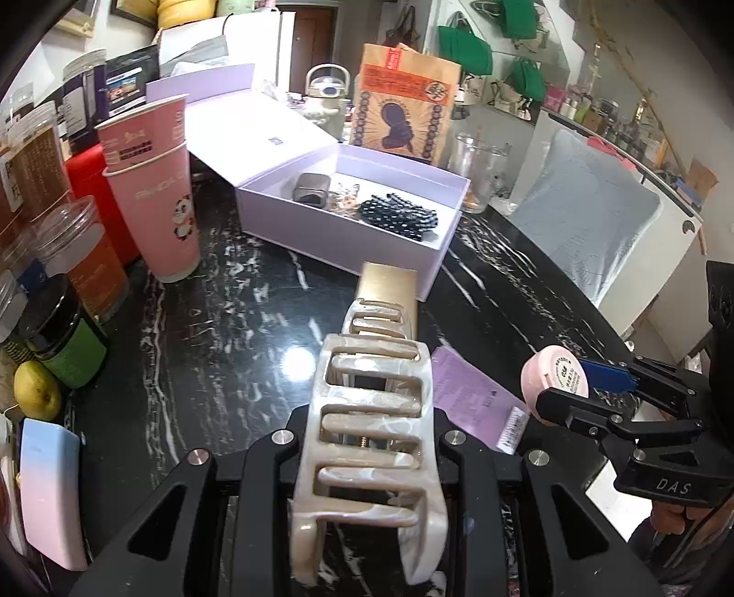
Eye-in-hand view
pixel 174,457 distance from lens: 0.14m
the black marble counter near 220,349 range from camera: 0.20m
pixel 360,244 z-depth: 0.25m
